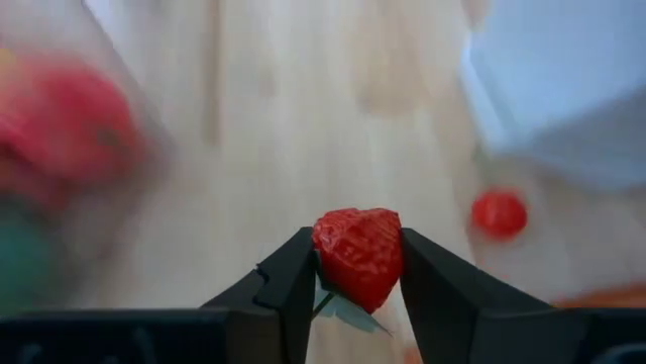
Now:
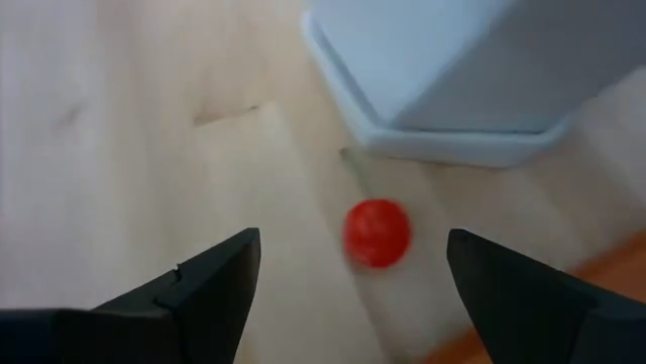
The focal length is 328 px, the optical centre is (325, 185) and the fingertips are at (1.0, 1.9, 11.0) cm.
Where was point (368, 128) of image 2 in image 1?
[507, 137]
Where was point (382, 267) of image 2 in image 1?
[500, 242]
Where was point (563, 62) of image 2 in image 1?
out of view
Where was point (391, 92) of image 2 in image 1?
[538, 113]
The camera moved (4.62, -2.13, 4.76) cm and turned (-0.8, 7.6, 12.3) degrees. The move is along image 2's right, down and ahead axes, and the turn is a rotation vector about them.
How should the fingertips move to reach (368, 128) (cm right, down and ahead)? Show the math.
Match in image 1: (507, 137)
Lens distortion: small
With the camera's turn undone = (507, 137) rotated by (0.8, -7.6, -12.3) degrees = (441, 104)
Parallax in x = 441 - 368 = 73 px
Pixels from centre = 441 - 325 = 116 px
Depth = (focal length * move right - pixels from centre * move ahead) / parallax = (328 * 4.62 - 116 * 4.76) / 73 = (1515.36 - 552.16) / 73 = 963.2 / 73 = 13.2 cm
Right of the camera = (x - centre x) * depth / focal length = (368 - 325) * 13.2 / 328 = 1.7 cm
Down from the camera = (y - centre y) * depth / focal length = (128 - 185) * 13.2 / 328 = -2.3 cm
From the fingertips = (right, down, depth) - fingertips = (1.7, -2.3, 13.2) - (1.0, 1.9, 11.0) = (0.7, -4.2, 2.2) cm
Is that point where the fingertips would close? no
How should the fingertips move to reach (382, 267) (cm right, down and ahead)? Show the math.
Match in image 1: (500, 242)
Lens distortion: small
With the camera's turn undone = (500, 242) rotated by (0.8, -7.6, -12.3) degrees = (455, 202)
Parallax in x = 455 - 382 = 73 px
Pixels from centre = 455 - 325 = 130 px
Depth = (focal length * move right - pixels from centre * move ahead) / parallax = (328 * 4.62 - 130 * 4.76) / 73 = (1515.36 - 618.8) / 73 = 896.56 / 73 = 12.3 cm
Right of the camera = (x - centre x) * depth / focal length = (382 - 325) * 12.3 / 328 = 2.1 cm
Down from the camera = (y - centre y) * depth / focal length = (267 - 185) * 12.3 / 328 = 3.1 cm
From the fingertips = (right, down, depth) - fingertips = (2.1, 3.1, 12.3) - (1.0, 1.9, 11.0) = (1.1, 1.2, 1.3) cm
Is that point where the fingertips would close? maybe
